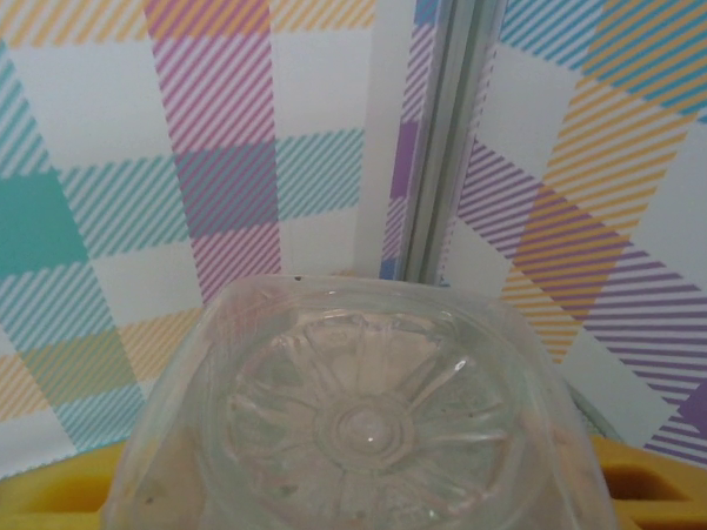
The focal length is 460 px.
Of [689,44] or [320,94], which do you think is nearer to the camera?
[689,44]

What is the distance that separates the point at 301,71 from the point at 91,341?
0.33 metres

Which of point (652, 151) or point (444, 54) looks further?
point (444, 54)

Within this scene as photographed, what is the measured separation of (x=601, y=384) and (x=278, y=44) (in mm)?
378

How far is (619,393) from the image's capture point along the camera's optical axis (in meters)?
0.37

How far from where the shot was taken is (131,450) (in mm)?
74

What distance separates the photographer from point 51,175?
13.60 inches

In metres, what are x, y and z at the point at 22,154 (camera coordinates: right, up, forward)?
(-0.241, 0.081, 0.328)

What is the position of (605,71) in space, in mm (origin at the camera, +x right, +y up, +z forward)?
(171, 132, 317)

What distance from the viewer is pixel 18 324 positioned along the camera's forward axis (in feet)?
1.33

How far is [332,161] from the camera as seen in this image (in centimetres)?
44.9

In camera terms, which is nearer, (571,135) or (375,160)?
(571,135)

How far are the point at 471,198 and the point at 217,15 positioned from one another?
0.28 metres

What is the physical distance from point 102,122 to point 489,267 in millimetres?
369

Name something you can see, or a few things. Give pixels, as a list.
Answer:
- clear bottle (365, 423)

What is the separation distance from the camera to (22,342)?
1.375 feet

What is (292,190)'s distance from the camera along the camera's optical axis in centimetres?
45.0

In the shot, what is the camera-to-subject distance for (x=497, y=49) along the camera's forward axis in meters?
0.40
